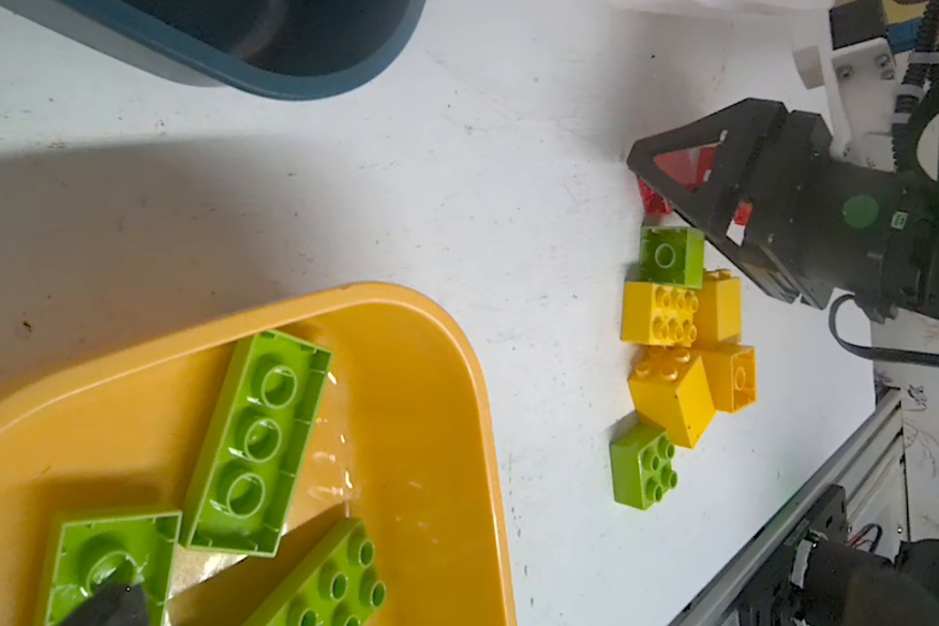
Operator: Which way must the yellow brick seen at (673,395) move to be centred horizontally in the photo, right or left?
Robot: left
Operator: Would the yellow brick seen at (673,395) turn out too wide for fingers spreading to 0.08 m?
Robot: nope
